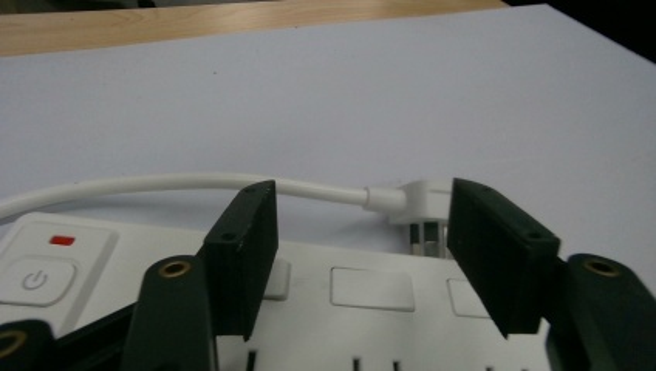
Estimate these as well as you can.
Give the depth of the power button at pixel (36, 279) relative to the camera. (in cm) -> Around 9.7 centimeters
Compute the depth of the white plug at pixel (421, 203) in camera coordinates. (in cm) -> Around 13.8 centimeters
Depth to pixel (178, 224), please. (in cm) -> Around 14.9 centimeters
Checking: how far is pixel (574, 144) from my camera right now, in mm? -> Around 248 millimeters
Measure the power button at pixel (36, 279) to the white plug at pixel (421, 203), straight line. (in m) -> Around 0.131 meters
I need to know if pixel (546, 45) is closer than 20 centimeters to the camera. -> No
